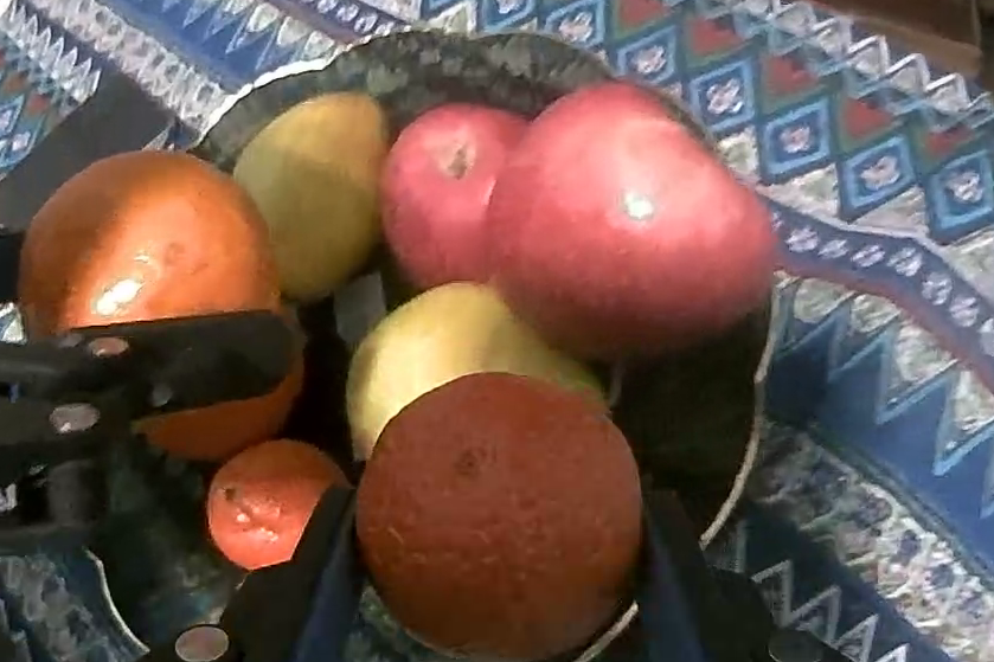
Q1. Now determine: the small orange at pixel (261, 503) or the large orange at pixel (498, 499), which is farther from the camera?
A1. The small orange

Q2. Is the large orange at pixel (498, 499)'s width under 9.8 centimeters?
A2. Yep

Q3. What width must the gripper clear to close on the red apple at pixel (629, 242), in centimeters?
A3. 6.7 centimeters

Q4. Tell me the distance from the viewpoint to the red apple at pixel (629, 242). (Unit: centimeters)
A4. 16.3 centimeters

